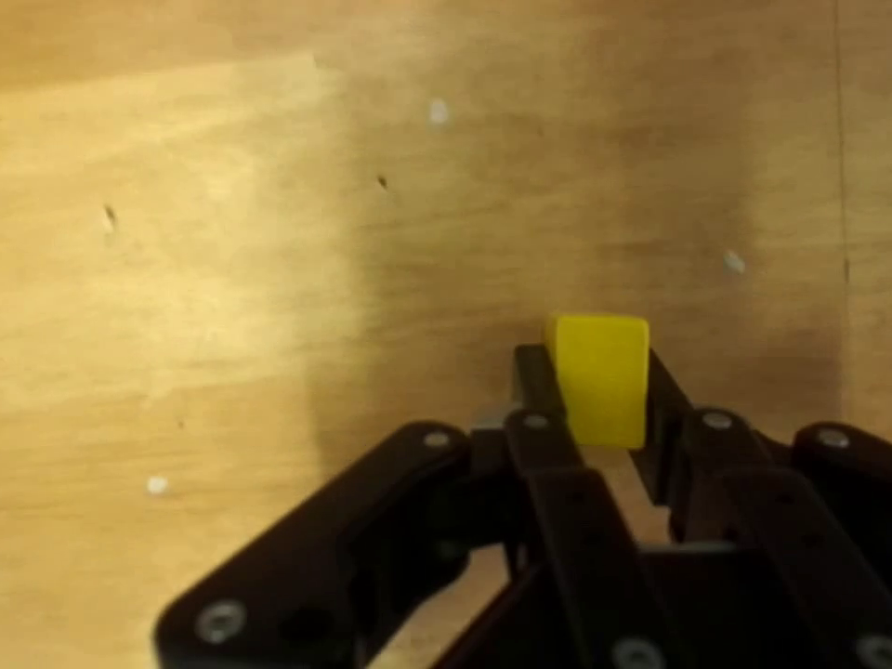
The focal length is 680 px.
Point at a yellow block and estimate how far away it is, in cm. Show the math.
Pixel: (596, 345)
Edges: (596, 315), (596, 445)
Span in the image = 445 - 315 = 130 px
True span ≈ 2.8 cm
Depth = focal length × true span / span in the image = 680 × 2.8 / 130 = 14.6 cm
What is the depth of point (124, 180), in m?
0.164
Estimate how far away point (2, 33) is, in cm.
15.8
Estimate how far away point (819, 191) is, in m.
0.169
